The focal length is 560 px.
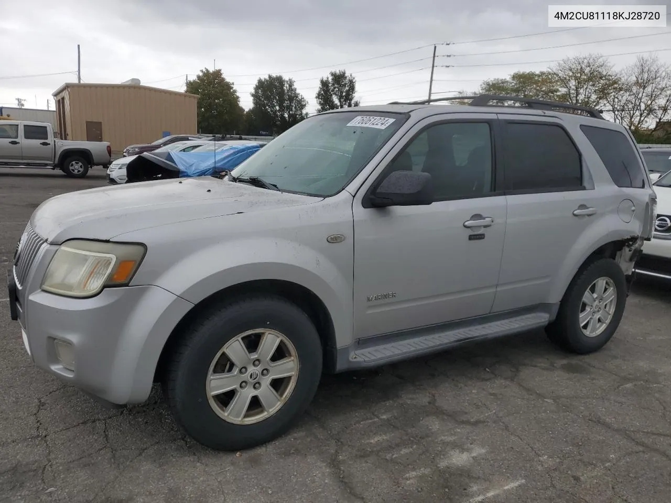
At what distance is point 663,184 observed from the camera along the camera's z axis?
688cm

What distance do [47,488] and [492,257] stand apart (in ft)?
8.91

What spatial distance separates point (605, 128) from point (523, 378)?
6.83 feet

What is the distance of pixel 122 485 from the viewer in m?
2.53

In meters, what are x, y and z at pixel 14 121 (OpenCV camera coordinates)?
(-10.70, -4.33, 18.86)

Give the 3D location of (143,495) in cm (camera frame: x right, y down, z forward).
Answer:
(-84, 107, 247)

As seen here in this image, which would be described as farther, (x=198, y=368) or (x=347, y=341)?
(x=347, y=341)

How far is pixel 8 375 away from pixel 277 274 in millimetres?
2067

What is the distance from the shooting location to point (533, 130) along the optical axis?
12.9 feet

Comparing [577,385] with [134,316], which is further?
[577,385]

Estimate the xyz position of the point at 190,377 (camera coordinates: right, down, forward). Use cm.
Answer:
(-66, 57, 258)

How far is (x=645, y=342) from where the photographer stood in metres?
4.77

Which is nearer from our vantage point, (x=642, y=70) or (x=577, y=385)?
(x=577, y=385)

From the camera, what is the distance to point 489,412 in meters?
3.38

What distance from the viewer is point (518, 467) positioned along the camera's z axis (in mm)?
2814

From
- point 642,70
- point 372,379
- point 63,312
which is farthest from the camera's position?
point 642,70

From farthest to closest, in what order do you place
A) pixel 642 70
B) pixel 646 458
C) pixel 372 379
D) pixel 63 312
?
pixel 642 70, pixel 372 379, pixel 646 458, pixel 63 312

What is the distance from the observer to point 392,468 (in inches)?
108

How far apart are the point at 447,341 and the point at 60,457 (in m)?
2.19

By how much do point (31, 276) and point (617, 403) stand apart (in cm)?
343

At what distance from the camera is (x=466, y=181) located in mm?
3564

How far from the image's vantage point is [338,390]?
143 inches

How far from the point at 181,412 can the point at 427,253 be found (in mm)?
1590
